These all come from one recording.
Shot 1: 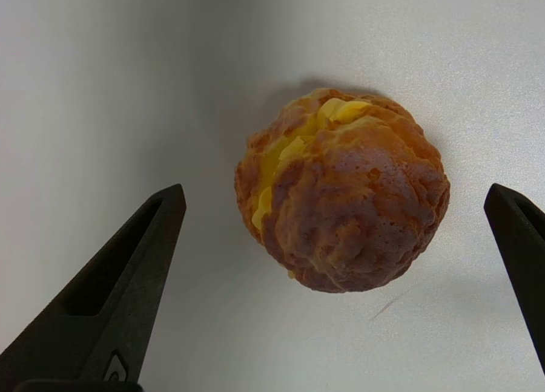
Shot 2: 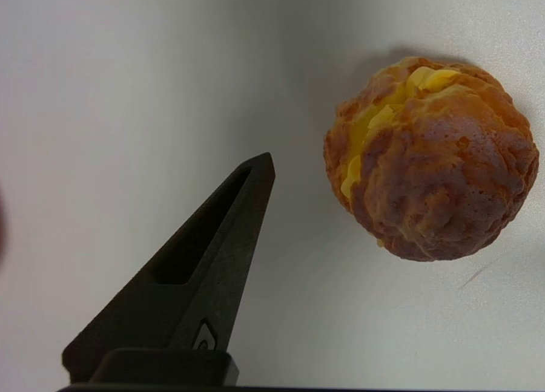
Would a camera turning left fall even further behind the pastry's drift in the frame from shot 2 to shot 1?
no
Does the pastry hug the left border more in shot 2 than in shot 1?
no
